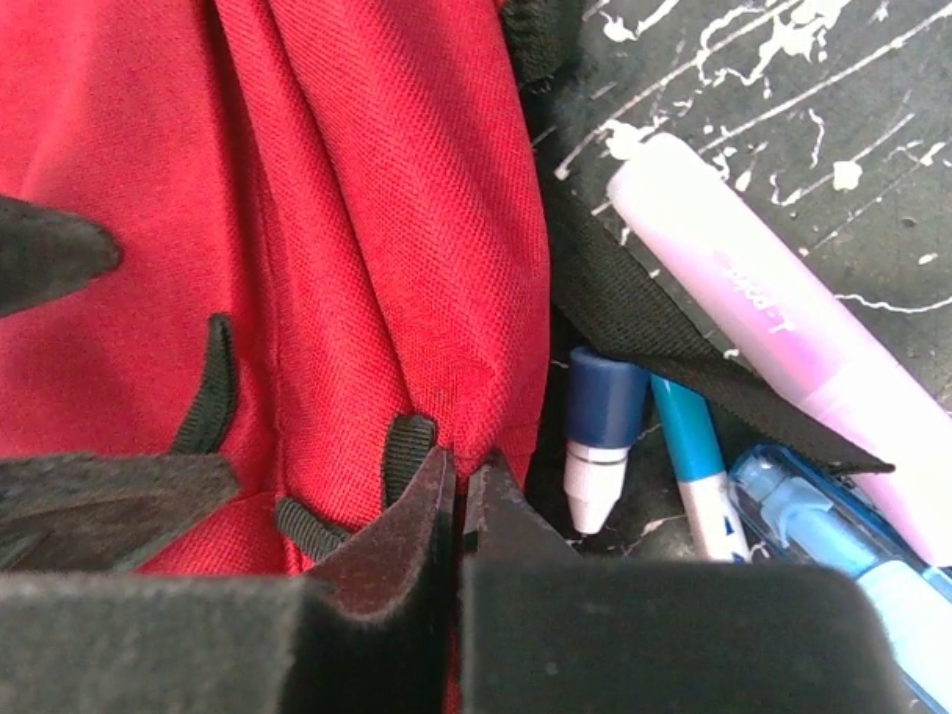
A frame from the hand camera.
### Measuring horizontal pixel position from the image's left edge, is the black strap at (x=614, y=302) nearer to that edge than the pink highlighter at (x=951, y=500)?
yes

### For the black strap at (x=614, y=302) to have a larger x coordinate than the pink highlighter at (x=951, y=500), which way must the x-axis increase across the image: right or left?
left

